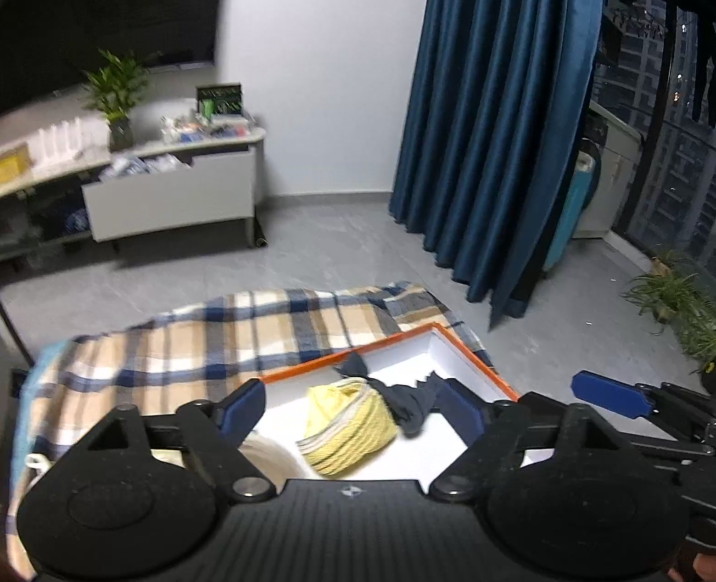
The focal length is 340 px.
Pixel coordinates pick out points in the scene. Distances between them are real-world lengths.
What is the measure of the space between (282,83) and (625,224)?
2422mm

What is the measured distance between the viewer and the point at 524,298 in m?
1.081

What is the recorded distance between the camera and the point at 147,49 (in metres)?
0.915

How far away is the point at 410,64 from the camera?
4.512ft

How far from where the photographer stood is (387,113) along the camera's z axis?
1520 millimetres

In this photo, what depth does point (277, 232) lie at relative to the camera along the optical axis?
4.771ft

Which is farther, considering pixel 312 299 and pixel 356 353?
pixel 312 299

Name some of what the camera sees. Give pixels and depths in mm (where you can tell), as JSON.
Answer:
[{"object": "yellow roll", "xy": [351, 429], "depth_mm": 260}, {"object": "dark sock", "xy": [408, 399]}, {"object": "box", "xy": [470, 355], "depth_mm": 359}]

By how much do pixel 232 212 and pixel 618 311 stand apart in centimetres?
176.4

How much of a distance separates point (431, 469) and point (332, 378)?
0.132 meters

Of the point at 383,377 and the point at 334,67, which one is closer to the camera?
the point at 383,377

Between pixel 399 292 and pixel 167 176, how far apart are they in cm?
89.2

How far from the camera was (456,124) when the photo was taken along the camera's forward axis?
1.149 m

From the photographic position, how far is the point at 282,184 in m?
1.607

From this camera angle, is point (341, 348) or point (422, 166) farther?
point (422, 166)

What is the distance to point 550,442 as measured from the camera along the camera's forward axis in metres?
0.080

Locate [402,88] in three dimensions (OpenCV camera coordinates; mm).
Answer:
(218, -987, 1449)

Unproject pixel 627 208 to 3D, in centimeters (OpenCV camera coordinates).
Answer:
(196.6, -62.9, 187.4)
